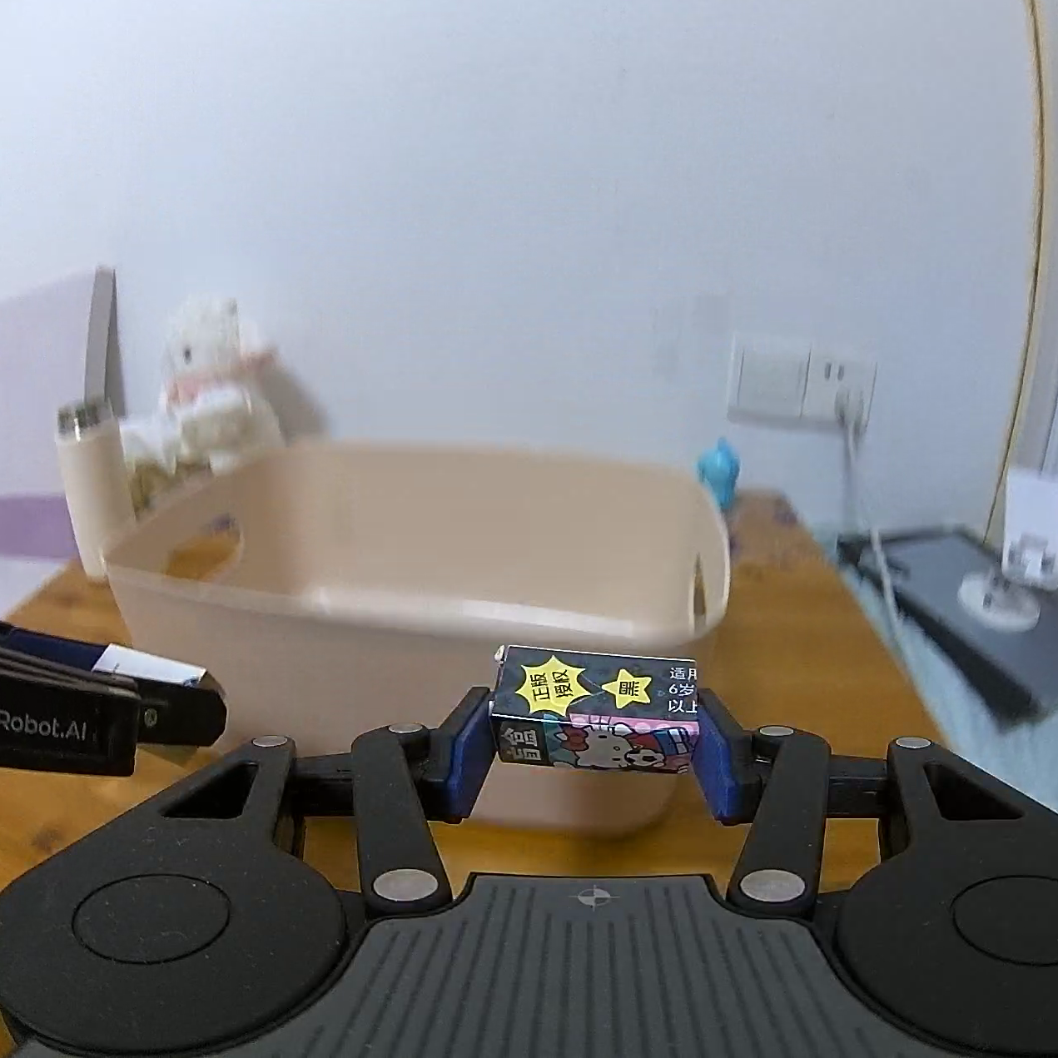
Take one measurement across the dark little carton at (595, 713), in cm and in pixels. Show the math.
Real size ≈ 2.7 cm
Endpoints: (591, 771), (601, 655)
Size in pixels = sqrt((601 - 591)^2 + (771 - 655)^2) = 116 px
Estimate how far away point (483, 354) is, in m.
0.648
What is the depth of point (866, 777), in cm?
8.5
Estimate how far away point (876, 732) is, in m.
0.337
